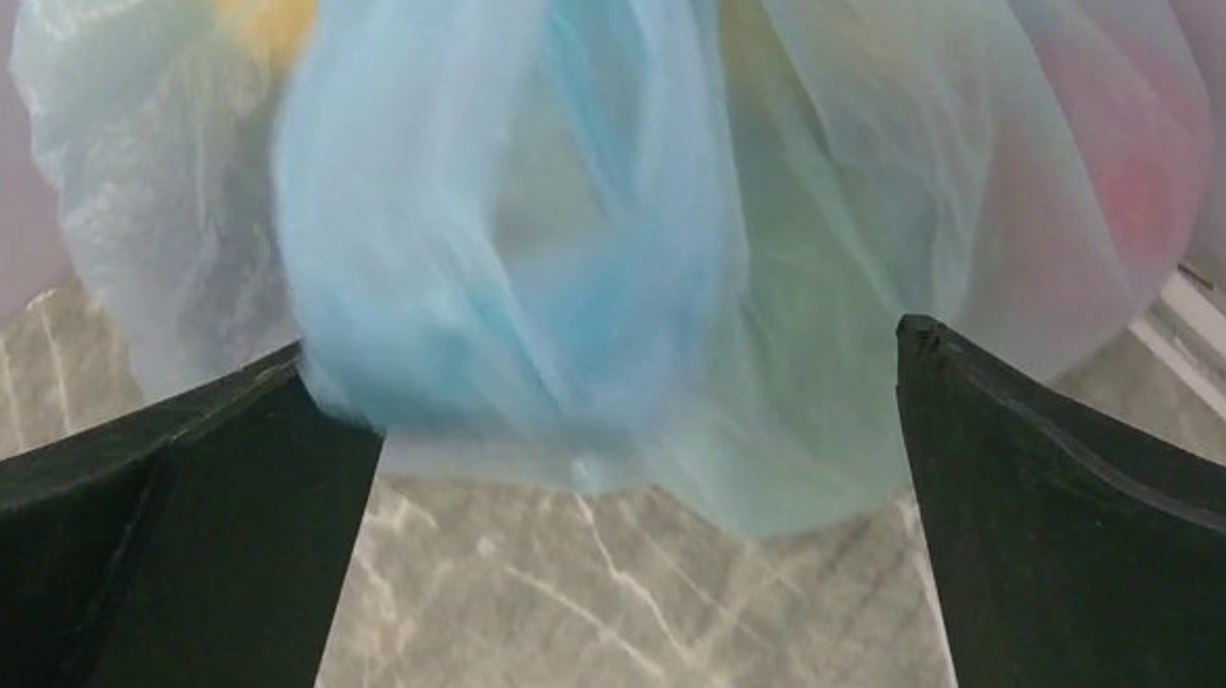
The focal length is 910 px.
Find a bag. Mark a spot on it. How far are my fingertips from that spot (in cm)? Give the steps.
Where the fingertips would meet: pixel (640, 334), depth ≈ 14.9 cm
Bag: pixel (810, 166), depth ≈ 16.5 cm
Ahead = object depth − fingertip depth = 16.5 − 14.9 = 1.6 cm
Right of the fingertips ≈ 3.0 cm
Down from the fingertips ≈ -2.8 cm
Distance = √(ahead² + right² + down²) = √(1.6² + 3.0² + (-2.8)²) = 4.4 cm
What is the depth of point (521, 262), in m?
0.11
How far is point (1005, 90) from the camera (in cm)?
17.3
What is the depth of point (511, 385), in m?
0.11
